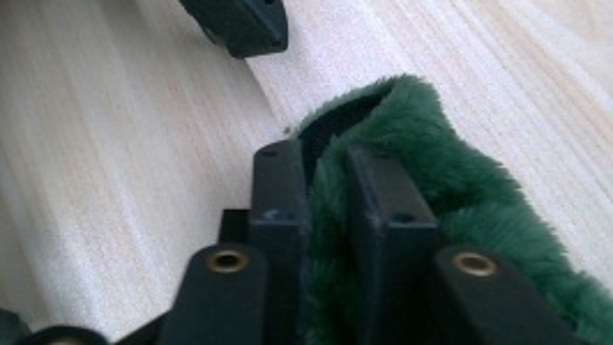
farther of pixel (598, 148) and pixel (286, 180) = pixel (598, 148)
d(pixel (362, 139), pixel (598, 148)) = 2.8 in
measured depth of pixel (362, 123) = 3.7 in
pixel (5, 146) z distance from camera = 4.6 in
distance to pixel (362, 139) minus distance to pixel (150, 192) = -0.9 in
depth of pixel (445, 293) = 2.4 in
